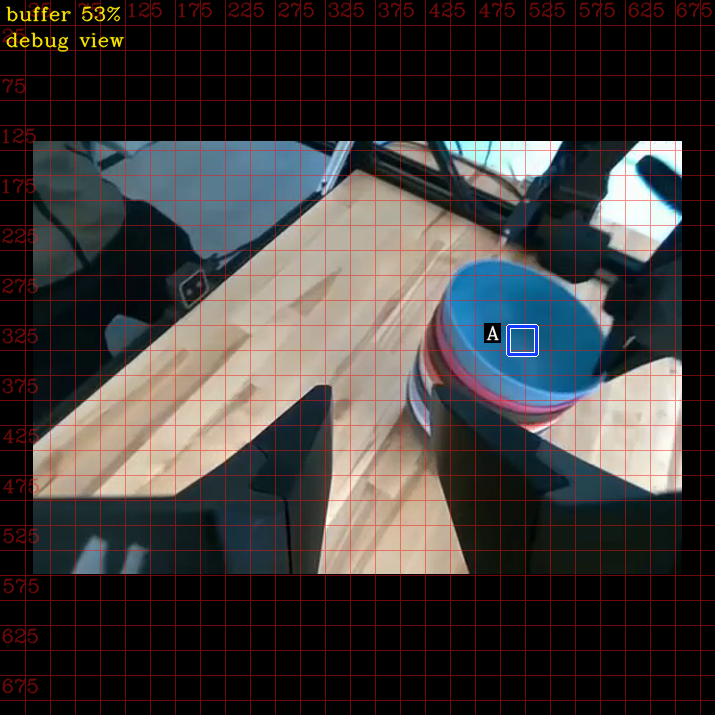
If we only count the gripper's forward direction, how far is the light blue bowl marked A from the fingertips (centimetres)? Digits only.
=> 32.0
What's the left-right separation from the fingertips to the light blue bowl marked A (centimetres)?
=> 16.8 to the right
